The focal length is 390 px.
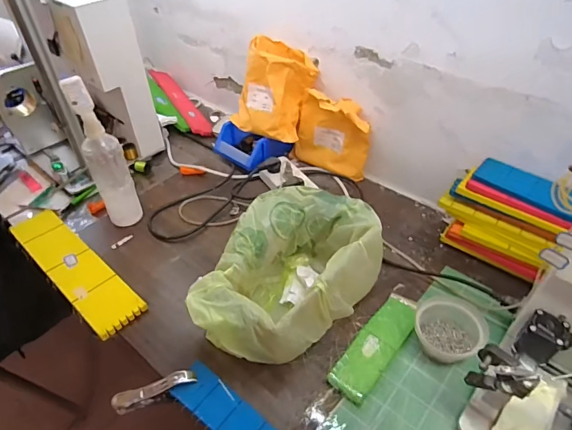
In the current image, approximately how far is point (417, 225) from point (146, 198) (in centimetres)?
56.4

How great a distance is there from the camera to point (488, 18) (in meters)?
0.593

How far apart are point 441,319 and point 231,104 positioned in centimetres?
76.7

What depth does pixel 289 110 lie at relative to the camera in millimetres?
843

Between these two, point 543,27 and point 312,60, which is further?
point 312,60

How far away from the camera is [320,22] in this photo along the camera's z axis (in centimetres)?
77.1

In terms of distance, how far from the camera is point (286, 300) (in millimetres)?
590

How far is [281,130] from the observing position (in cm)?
84.5

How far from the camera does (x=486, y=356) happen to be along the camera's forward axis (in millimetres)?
430

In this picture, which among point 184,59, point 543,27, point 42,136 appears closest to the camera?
point 543,27

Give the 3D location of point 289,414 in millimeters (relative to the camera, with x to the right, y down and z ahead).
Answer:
(4, 266, 504)

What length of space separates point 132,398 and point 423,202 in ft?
2.043

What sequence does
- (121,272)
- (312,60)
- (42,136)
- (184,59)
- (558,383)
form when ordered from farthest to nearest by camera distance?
(184,59)
(42,136)
(312,60)
(121,272)
(558,383)

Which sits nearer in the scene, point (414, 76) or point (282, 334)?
point (282, 334)

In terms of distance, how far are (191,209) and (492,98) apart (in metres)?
0.576

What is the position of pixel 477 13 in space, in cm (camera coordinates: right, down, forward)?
(28.6, -29.9, 59.9)

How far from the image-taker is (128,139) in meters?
0.902

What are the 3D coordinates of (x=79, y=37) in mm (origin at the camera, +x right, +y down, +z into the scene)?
(-372, -318, 723)

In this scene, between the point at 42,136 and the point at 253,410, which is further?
the point at 42,136

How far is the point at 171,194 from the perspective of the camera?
0.844 metres

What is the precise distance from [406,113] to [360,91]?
106 millimetres

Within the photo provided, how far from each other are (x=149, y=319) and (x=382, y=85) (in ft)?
1.915

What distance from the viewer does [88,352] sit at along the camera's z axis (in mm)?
1141
